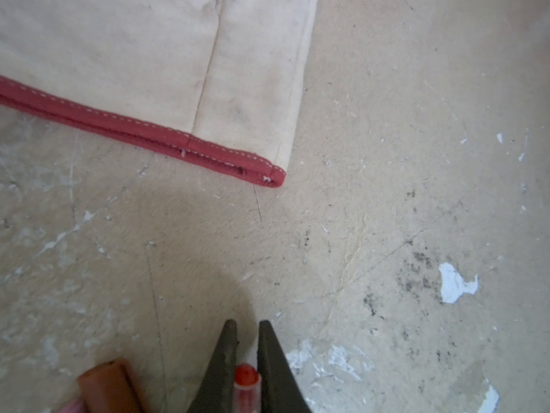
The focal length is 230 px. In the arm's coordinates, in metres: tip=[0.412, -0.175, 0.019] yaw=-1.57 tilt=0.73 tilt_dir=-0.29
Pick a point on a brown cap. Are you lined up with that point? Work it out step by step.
Brown cap: at (111, 386)
Where the gripper would land if lowered vertically: (244, 331)
Gap right in the picture: about -0.048 m
Gap up in the picture: about -0.011 m
Picture right, in the arm's axes = (cos(yaw), sin(yaw)) = (cos(-1.57), sin(-1.57)) = (0.001, -1.000)
Picture up, in the arm's axes = (-sin(yaw), cos(yaw)) = (1.000, 0.001)
Move = gap right * picture right + gap up * picture up = -0.048 * (0.001, -1.000) + (-0.011) * (1.000, 0.001) = (-0.011, 0.048) m
Target = tip + move = (0.412, -0.175) + (-0.011, 0.048) = (0.401, -0.127) m
Distance to move = sqrt((-0.011)^2 + 0.048^2) = 0.049 m
Lined up (within 0.02 m)? 0.049 >= 0.02, so no
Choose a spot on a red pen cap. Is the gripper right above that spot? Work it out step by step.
Red pen cap: at (247, 378)
Where the gripper would land if lowered vertically: (244, 331)
Gap right in the picture: about -0.003 m
Gap up in the picture: about -0.010 m
Picture right, in the arm's axes = (cos(yaw), sin(yaw)) = (cos(-1.57), sin(-1.57)) = (0.001, -1.000)
Picture up, in the arm's axes = (-sin(yaw), cos(yaw)) = (1.000, 0.001)
Move = gap right * picture right + gap up * picture up = -0.003 * (0.001, -1.000) + (-0.010) * (1.000, 0.001) = (-0.010, 0.003) m
Target = tip + move = (0.412, -0.175) + (-0.010, 0.003) = (0.402, -0.172) m
Distance to move = sqrt((-0.010)^2 + 0.003^2) = 0.010 m
Lined up (within 0.02 m)? 0.010 < 0.02, so yes
